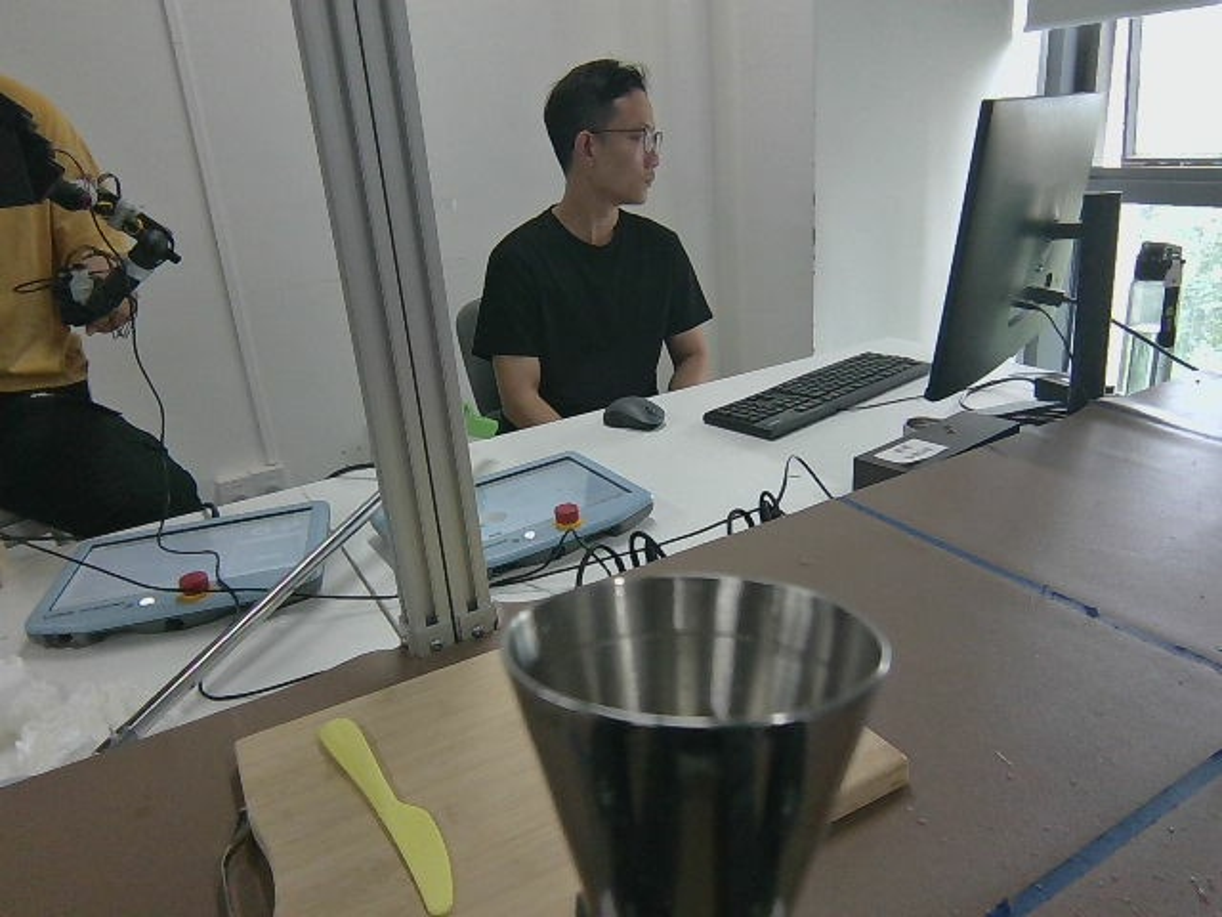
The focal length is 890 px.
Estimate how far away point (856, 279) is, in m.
2.487
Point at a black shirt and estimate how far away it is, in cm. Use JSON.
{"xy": [583, 306], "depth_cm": 180.3}
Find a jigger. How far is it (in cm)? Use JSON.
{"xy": [680, 803], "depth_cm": 21.5}
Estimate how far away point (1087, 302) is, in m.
1.103
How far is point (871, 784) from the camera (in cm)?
48.2
